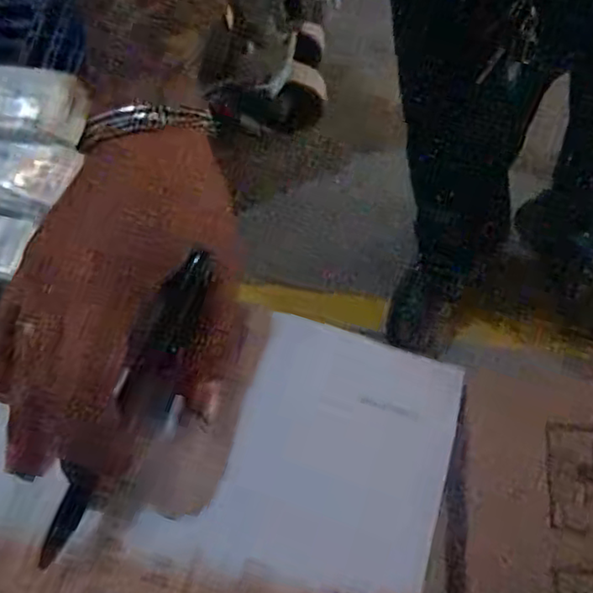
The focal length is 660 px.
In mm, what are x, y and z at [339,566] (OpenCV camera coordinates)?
(18, 108, 292)

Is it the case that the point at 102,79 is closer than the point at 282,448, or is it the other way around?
the point at 282,448

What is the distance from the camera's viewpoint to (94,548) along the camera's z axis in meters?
0.297

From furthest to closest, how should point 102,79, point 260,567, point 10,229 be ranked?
1. point 102,79
2. point 10,229
3. point 260,567

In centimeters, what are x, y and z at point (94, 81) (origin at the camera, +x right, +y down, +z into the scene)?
(-38.9, -41.7, 123.7)

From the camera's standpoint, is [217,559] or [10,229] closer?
[217,559]

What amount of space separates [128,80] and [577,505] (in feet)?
3.843

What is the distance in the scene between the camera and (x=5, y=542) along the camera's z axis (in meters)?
0.303

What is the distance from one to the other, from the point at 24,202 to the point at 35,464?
0.921 m

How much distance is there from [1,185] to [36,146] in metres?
0.087

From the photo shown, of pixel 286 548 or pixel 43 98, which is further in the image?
pixel 43 98

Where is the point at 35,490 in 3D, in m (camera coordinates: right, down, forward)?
(-0.113, 0.081, 0.308)

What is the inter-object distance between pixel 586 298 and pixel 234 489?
187 mm

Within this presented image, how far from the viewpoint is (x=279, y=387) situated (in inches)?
12.36

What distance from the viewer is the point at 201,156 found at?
0.308 meters

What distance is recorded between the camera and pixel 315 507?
0.986 feet

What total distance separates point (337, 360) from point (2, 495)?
0.158 meters

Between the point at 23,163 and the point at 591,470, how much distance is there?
41.93 inches

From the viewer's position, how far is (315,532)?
297 millimetres

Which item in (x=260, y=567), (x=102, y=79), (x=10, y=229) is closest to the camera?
(x=260, y=567)

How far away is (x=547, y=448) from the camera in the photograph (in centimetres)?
30.0

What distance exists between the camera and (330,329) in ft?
1.045

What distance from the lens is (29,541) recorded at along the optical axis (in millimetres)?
301
